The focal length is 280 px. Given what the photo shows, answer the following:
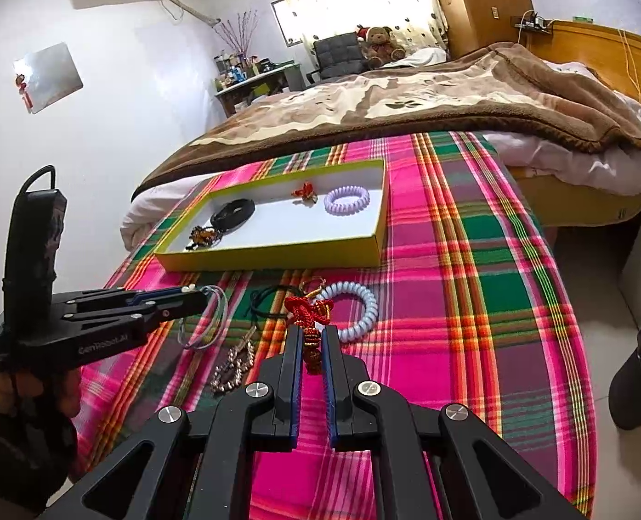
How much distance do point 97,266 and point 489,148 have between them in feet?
5.60

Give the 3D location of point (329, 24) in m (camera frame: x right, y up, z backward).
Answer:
(0.113, 2.190, -1.946)

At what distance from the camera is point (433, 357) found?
0.539ft

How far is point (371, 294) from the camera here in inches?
8.34

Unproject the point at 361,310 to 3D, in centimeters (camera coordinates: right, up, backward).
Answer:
(3.2, -3.8, -21.2)

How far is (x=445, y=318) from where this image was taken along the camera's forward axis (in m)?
0.18

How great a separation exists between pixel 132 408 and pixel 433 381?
0.25 meters

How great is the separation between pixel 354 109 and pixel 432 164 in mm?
764

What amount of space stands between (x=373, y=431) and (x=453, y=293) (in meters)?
0.16

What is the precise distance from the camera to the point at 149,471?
3.9 cm

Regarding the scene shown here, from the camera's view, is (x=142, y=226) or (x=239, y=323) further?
(x=142, y=226)

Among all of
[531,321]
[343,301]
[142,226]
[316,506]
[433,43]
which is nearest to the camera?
[316,506]

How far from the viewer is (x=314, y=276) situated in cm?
25.2

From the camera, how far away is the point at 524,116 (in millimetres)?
426

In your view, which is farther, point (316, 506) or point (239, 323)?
point (239, 323)

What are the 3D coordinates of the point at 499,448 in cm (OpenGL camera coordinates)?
(4.3, -4.4, -4.6)

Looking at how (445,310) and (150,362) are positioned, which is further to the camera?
(150,362)

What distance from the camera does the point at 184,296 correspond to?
0.19 metres

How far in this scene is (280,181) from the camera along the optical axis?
0.38 metres

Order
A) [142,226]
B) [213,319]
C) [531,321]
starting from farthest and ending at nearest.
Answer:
[142,226], [213,319], [531,321]

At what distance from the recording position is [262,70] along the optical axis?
2.23 metres

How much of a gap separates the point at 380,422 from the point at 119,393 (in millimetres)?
267

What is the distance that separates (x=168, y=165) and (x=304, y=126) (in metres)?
0.48
